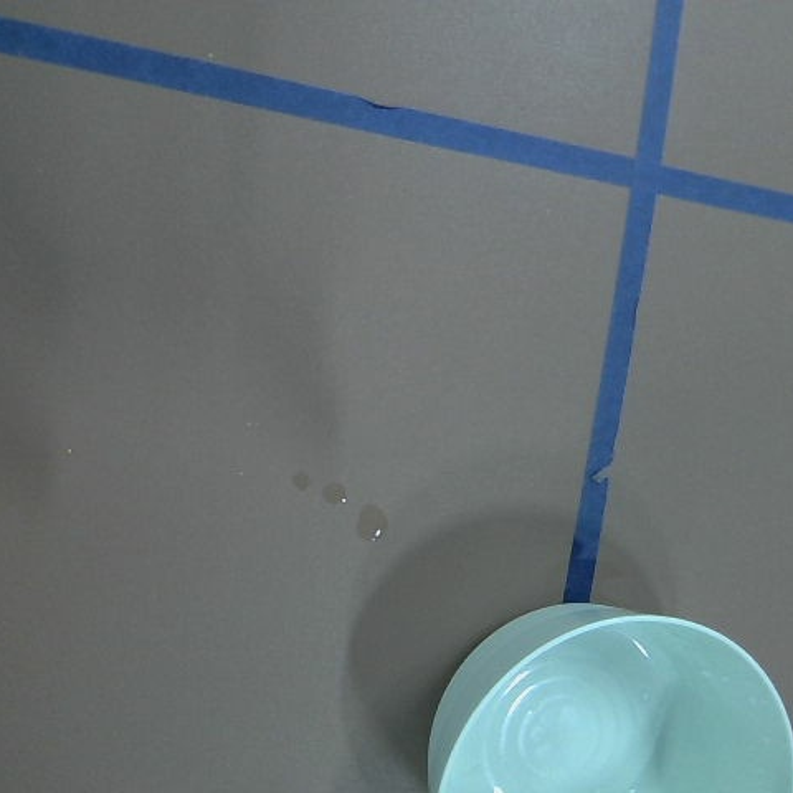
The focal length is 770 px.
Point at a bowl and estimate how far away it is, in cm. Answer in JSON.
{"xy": [584, 698], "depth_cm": 27.1}
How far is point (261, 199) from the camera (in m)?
0.240
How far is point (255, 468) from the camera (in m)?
0.246
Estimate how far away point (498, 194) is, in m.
0.254
